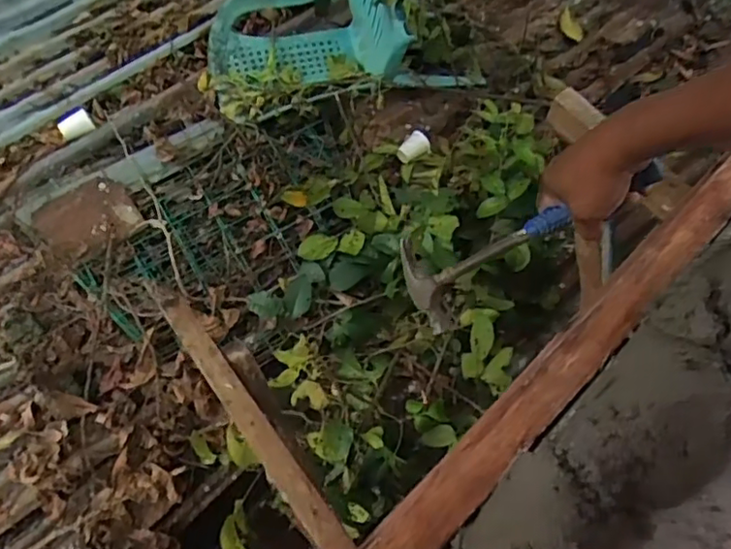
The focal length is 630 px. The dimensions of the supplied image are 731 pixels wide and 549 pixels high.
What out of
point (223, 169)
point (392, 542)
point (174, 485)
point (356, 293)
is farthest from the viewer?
point (223, 169)

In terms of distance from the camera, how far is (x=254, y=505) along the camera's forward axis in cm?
184.8

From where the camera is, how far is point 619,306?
2.004 ft

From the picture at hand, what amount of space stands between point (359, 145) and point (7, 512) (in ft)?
4.885

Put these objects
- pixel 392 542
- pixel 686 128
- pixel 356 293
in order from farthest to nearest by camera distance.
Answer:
1. pixel 356 293
2. pixel 392 542
3. pixel 686 128

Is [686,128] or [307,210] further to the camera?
[307,210]

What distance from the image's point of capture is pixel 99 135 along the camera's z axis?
2.249m

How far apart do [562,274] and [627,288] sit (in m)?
1.256

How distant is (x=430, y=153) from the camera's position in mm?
2116

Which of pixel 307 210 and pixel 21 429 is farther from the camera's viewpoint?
pixel 307 210

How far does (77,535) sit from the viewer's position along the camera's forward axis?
1690 mm

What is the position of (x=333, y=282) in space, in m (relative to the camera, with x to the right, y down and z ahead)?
(-0.098, 0.025, 1.914)

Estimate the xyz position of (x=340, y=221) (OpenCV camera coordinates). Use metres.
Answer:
(-0.078, -0.167, 1.994)

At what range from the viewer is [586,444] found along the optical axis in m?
0.524

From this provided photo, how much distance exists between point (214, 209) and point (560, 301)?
1.140 meters

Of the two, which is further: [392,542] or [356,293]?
[356,293]

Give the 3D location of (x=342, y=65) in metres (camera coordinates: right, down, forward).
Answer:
(-0.084, -0.770, 2.327)

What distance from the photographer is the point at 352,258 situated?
1.907 meters

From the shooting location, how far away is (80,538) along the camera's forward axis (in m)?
1.683

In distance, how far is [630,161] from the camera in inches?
19.77

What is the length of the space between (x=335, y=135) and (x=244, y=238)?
1.534ft

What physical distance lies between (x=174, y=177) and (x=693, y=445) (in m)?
1.967

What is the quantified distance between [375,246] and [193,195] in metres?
0.674
